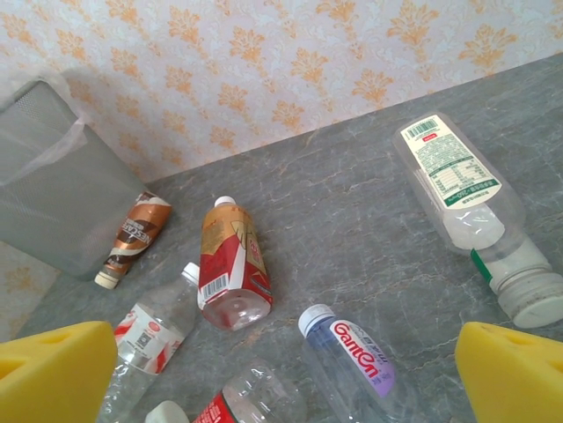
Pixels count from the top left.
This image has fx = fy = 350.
1. what correction lines the end effector up with the purple label at [358, 353]? horizontal and vertical
right 5.0 centimetres, down 12.0 centimetres
2. how much further does the gripper need to advance to be level with the purple label at [358, 353]
10.0 centimetres
3. Please report the distance between the fingertips and the red label at [230, 263].
26.1 centimetres
